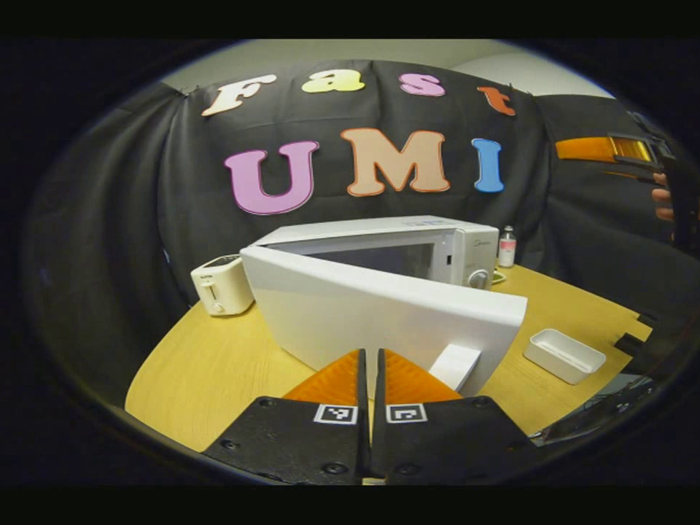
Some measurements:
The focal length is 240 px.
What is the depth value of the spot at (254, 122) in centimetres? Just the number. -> 60.9
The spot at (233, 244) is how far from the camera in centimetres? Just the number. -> 75.5
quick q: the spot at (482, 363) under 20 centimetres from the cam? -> yep
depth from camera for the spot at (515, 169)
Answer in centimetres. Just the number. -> 71.1
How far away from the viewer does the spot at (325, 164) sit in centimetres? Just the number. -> 69.6
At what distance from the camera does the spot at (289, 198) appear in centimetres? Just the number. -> 72.4
